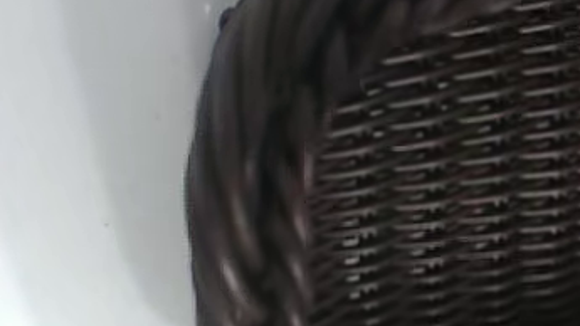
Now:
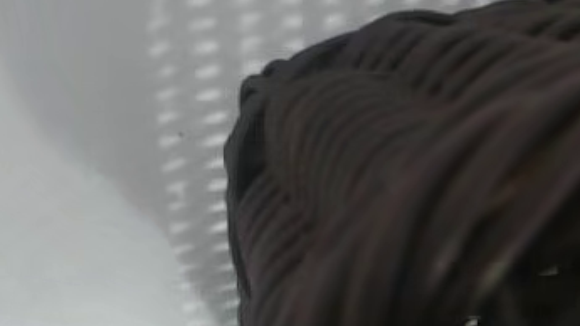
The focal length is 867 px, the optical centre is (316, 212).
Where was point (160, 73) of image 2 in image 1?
hidden
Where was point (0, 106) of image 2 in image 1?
[153, 73]
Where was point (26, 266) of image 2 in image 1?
[115, 222]
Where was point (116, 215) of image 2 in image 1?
hidden
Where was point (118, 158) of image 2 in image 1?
hidden
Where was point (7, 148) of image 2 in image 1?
[144, 111]
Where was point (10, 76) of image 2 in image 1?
[172, 50]
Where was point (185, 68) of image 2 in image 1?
hidden
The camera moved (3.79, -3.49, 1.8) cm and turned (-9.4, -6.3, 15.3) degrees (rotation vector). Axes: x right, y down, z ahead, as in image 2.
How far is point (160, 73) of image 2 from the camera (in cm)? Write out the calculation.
Same point in image 1: hidden, so can't triangulate
Depth: about 19.0 cm
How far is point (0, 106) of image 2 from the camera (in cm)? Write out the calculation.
Same point in image 1: (153, 73)
Lens distortion: small
Without the rotation = (153, 73) rotated by (9.4, 6.3, -15.3) degrees = (195, -36)
Shift in x = 195 - 0 = 195 px
Pixels from centre = 195 - 316 = -121 px
Depth = (focal length * move right - pixels from centre * move ahead) / shift = (867 * 3.79 - (-121) * 1.8) / 195 = (3285.93 - (-217.8)) / 195 = 3503.73 / 195 = 18.0 cm
